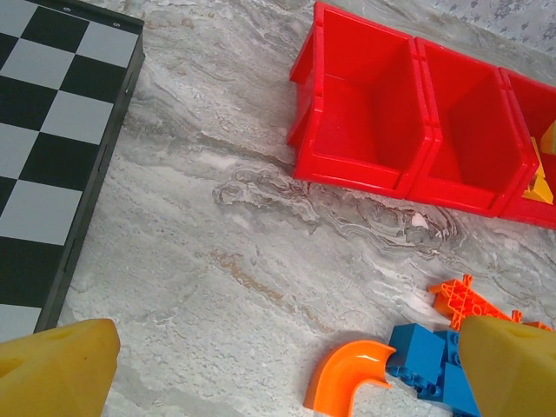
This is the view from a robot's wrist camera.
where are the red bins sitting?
They're on the grey marble-patterned surface, at the upper right of the view.
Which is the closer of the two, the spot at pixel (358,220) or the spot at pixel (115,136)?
The spot at pixel (115,136).
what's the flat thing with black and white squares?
It's a checkered board, like a chessboard, with a dark edge.
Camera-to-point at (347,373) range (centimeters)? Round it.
27 cm.
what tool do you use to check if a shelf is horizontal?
a spirit level
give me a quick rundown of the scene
A grey marble-look surface with a black and white checkered board on the left and red open bins at the upper right. Some orange and blue plastic pieces lie at the lower right, and yellow gripper fingers show at both bottom corners.
